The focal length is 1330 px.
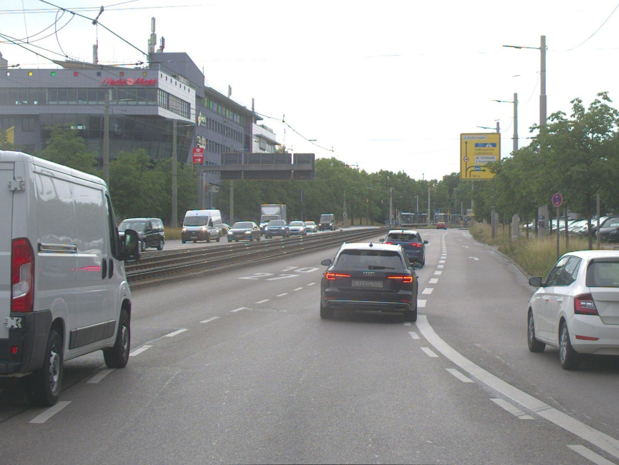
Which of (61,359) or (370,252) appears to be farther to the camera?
(370,252)

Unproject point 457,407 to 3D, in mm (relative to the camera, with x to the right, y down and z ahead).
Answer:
(1428, 1679, 12776)

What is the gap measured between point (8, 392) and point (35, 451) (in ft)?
2.10

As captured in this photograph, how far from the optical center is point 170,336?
20.9 metres

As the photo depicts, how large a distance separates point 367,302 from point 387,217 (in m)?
1.52

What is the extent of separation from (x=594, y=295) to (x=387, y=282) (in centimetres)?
794

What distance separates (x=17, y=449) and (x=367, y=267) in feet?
45.3

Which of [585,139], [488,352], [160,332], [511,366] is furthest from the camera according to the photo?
[585,139]

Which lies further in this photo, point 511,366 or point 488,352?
point 488,352

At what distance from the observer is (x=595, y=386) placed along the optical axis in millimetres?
15107

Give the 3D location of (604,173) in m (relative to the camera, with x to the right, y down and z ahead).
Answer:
(9.23, -1.84, 41.41)

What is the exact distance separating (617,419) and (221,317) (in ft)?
45.6

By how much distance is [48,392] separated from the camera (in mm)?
11132

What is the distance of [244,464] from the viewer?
9384 millimetres

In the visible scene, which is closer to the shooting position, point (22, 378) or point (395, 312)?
point (22, 378)

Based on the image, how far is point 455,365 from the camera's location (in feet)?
56.1

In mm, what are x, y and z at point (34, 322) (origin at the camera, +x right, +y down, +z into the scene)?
(-2180, 704, 10541)

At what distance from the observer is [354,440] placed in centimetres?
1049

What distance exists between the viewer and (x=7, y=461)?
936 cm

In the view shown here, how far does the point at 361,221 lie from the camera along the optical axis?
23.0 metres

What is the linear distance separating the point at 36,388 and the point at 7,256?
1.10m

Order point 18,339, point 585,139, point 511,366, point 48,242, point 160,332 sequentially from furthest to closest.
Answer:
point 585,139
point 160,332
point 511,366
point 48,242
point 18,339

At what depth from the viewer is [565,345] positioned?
16.7 metres
